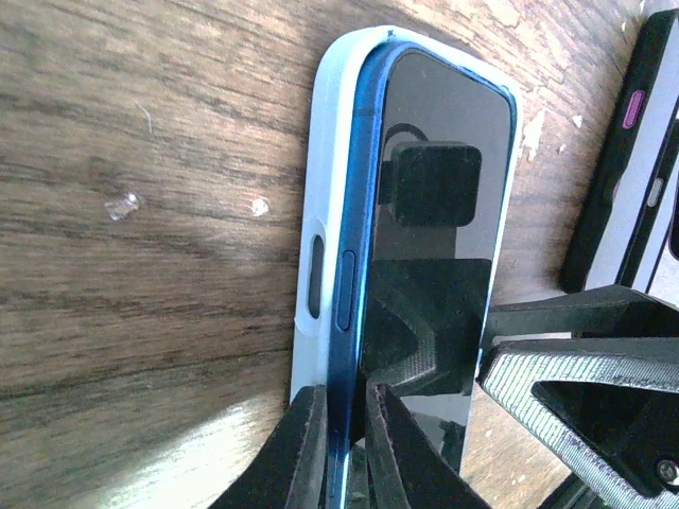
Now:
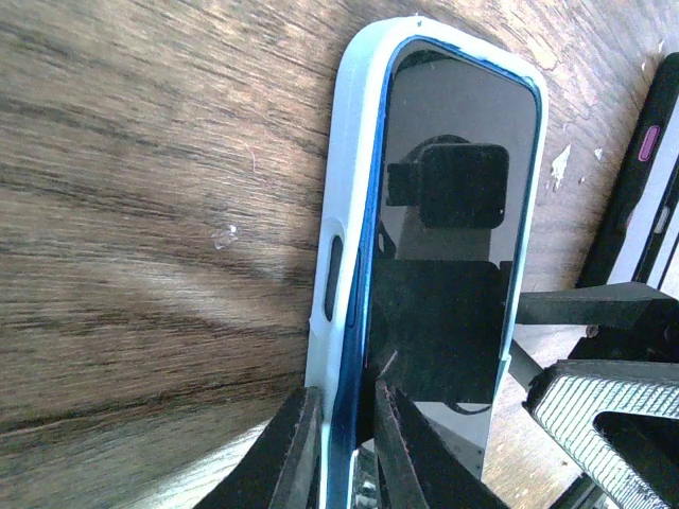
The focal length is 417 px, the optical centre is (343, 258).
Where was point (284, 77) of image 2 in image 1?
[178, 26]
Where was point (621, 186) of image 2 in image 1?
[606, 155]
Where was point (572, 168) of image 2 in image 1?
[548, 135]
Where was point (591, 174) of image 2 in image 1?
[571, 143]
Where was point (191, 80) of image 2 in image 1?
[52, 23]
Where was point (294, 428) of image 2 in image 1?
on the gripper
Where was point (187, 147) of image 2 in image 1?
[58, 104]
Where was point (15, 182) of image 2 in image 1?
out of view
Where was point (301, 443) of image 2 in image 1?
on the gripper
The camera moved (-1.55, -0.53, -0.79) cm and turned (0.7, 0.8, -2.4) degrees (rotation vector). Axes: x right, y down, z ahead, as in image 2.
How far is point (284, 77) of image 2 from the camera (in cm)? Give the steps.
In image 1: (178, 26)
Lens distortion: small
Corrected for the turn = (178, 26) rotated by (-0.7, -0.8, 2.4) degrees = (182, 25)
Shift in x = 182 − 284 = -102 px
Pixels from centre = 182 − 343 = -161 px
Depth = (focal length × move right − pixels from centre × move ahead) ÷ shift = (417 × (-1.55) − (-161) × (-0.79)) ÷ (-102) = (-646.35 − 127.19) ÷ (-102) = -773.54 ÷ (-102) = 7.6 cm
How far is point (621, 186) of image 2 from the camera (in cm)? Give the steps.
In image 1: (606, 155)
Lens distortion: small
Corrected for the turn = (606, 155) rotated by (-0.7, -0.8, 2.4) degrees = (601, 172)
Shift in x = 601 − 621 = -20 px
Pixels from centre = 601 − 343 = 258 px
Depth = (focal length × move right − pixels from centre × move ahead) ÷ shift = (417 × (-1.55) − 258 × (-0.79)) ÷ (-20) = (-646.35 − (-203.82)) ÷ (-20) = -442.53 ÷ (-20) = 22.1 cm
